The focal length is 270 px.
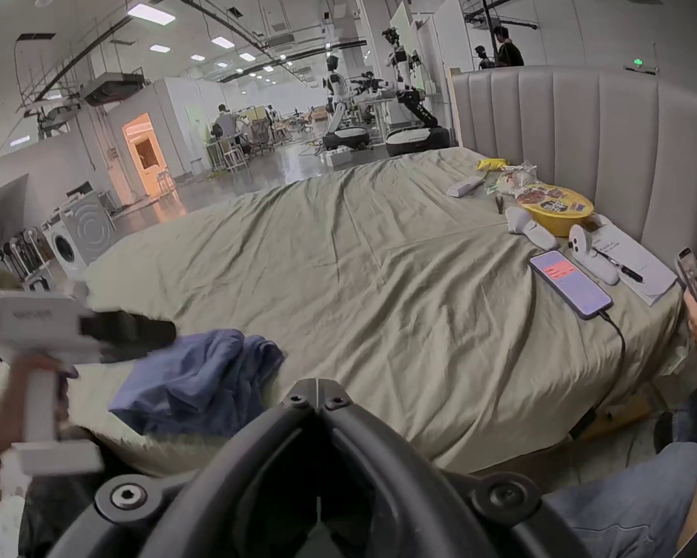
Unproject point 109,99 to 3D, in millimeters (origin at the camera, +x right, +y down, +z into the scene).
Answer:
(-5917, -4520, 4051)

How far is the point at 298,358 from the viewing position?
1.223 ft

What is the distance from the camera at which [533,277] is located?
405 millimetres

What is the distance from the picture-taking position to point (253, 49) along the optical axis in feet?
17.655

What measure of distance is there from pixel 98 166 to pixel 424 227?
28.161 ft

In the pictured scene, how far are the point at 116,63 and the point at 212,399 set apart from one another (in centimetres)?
856.8

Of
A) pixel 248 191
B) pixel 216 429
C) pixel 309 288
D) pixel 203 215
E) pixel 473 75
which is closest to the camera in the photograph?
pixel 216 429

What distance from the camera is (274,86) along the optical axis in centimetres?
594.5

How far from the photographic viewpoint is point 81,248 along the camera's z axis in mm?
1789

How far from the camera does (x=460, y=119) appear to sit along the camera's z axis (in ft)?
3.439

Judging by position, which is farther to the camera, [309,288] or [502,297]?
[309,288]

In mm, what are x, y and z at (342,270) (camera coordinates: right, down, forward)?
(-12, -17, 531)

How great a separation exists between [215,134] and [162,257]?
6027 millimetres

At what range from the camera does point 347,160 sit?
3.456m

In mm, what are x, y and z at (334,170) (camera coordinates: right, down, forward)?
(-155, -1391, 3329)

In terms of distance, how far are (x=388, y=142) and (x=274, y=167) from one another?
250.8 centimetres

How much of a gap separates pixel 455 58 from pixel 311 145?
12.156 ft

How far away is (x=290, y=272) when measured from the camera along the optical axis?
0.558 m

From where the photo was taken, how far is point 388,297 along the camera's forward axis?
44.4 cm

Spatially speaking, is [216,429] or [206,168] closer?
[216,429]

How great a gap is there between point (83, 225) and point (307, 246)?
9.208ft

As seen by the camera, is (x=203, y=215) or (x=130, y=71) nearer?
(x=203, y=215)

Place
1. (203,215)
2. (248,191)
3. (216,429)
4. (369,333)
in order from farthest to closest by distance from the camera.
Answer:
(248,191)
(203,215)
(369,333)
(216,429)
